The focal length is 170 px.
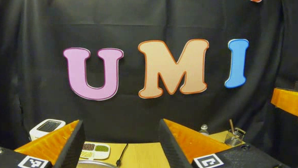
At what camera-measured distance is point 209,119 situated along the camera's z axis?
861mm

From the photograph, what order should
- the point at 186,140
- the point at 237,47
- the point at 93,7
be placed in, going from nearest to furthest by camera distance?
1. the point at 186,140
2. the point at 93,7
3. the point at 237,47

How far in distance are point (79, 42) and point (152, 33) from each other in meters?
0.351

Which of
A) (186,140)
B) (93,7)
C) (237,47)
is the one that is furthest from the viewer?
(237,47)

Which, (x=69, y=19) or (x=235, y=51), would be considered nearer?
(x=69, y=19)

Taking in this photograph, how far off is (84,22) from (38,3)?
1.114 ft

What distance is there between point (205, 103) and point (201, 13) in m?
0.516

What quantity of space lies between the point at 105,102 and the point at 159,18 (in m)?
0.521

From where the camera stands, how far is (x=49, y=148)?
0.085m

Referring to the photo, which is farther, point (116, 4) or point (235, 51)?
point (235, 51)

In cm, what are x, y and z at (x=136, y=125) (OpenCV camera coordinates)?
(-5.3, 24.0, 81.0)

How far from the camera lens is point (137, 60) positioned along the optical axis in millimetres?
731

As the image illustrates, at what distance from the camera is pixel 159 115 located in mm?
809

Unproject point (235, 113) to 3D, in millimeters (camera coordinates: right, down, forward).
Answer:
(513, 229, 870)

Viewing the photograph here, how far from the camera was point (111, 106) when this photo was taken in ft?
2.529

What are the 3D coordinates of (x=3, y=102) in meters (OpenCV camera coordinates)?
(-0.728, 0.167, 0.603)

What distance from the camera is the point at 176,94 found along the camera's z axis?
2.590 feet

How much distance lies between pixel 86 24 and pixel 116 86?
0.368 meters

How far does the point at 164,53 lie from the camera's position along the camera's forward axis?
728 millimetres

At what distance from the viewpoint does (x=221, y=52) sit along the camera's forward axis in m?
0.768

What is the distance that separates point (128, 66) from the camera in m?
0.733

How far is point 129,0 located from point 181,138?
751 mm

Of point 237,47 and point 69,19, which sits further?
point 237,47
